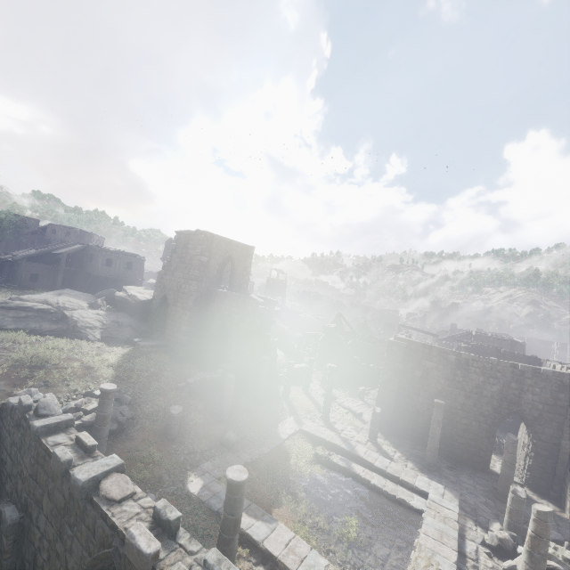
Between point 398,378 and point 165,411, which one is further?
point 398,378

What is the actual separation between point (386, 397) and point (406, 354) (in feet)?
11.6

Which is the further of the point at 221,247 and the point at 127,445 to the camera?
the point at 221,247

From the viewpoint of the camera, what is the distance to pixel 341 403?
2400 centimetres

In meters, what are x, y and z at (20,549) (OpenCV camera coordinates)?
(-6.08, 6.10, 6.56)

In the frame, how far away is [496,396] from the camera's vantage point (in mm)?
17688

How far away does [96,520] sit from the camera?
16.4ft

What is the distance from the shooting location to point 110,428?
12.8 meters

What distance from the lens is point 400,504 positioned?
1355cm

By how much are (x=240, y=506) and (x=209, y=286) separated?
18.6 meters

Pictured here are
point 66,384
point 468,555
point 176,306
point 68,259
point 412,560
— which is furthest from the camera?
point 68,259

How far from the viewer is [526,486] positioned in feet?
53.8

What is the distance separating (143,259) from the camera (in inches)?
1496

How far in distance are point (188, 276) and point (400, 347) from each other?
57.3 feet

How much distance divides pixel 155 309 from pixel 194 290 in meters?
5.69

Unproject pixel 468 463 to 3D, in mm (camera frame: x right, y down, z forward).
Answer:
(11610, 11327, 18078)

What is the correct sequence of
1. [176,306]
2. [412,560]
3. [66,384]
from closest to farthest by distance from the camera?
[412,560] < [66,384] < [176,306]

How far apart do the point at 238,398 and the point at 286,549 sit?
10446 millimetres

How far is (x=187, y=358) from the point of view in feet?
76.3

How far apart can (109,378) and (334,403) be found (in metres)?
17.1

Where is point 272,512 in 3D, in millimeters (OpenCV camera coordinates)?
(-481, 9107, 11406)

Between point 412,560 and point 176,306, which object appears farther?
point 176,306

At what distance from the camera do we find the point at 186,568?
3.97 meters
